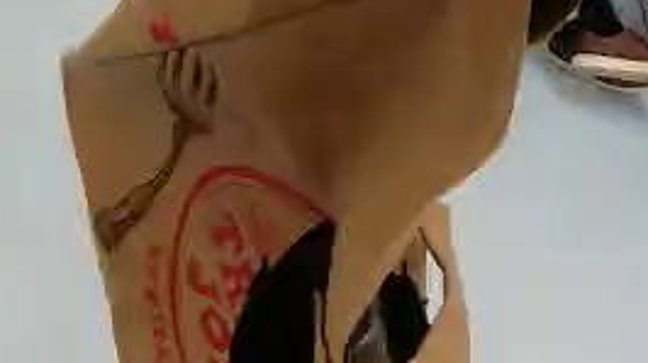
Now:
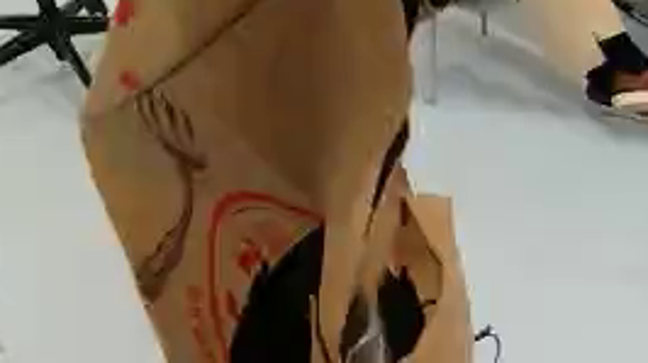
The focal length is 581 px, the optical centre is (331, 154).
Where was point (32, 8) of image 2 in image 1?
out of view
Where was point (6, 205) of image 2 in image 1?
out of view
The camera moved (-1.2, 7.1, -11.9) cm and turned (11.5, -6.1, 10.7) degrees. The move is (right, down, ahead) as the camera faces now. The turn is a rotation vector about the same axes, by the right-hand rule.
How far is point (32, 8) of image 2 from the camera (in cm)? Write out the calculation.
Match in image 1: out of view, so can't triangulate
Depth by eye ≈ 214.9 cm
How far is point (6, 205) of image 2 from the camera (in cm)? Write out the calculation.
Match in image 1: out of view, so can't triangulate
Depth by eye ≈ 139.9 cm
